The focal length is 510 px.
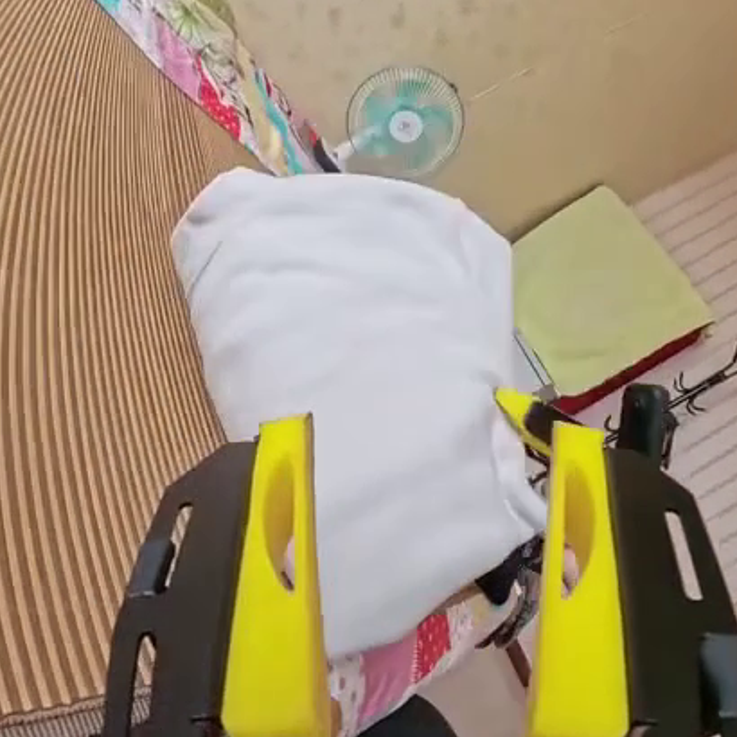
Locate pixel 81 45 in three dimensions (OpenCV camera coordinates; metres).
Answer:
(-0.393, -0.435, 0.555)

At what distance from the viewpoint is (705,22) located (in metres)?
1.86

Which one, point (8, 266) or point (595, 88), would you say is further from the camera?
point (595, 88)

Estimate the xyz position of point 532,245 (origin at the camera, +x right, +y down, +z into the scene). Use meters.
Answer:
(0.945, -0.740, 2.834)

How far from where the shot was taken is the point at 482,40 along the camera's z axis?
180.9cm

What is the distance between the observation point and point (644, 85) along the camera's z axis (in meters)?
2.18

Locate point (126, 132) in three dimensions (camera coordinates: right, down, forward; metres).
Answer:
(-0.308, -0.299, 0.573)

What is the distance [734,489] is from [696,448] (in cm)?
33.2

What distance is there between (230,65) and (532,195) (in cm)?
198.2

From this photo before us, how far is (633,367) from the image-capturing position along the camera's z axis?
2.47m

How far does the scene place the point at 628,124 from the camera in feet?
7.88

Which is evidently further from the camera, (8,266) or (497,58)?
(497,58)

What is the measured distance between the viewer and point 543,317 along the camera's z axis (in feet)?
8.78

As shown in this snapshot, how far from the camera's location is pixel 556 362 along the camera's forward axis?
101.81 inches

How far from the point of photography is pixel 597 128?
238.1 centimetres

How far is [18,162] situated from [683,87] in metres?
3.06

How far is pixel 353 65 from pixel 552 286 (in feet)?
5.25

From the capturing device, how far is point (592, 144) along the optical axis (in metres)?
2.48

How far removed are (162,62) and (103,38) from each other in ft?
0.74

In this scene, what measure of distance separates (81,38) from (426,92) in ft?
4.29
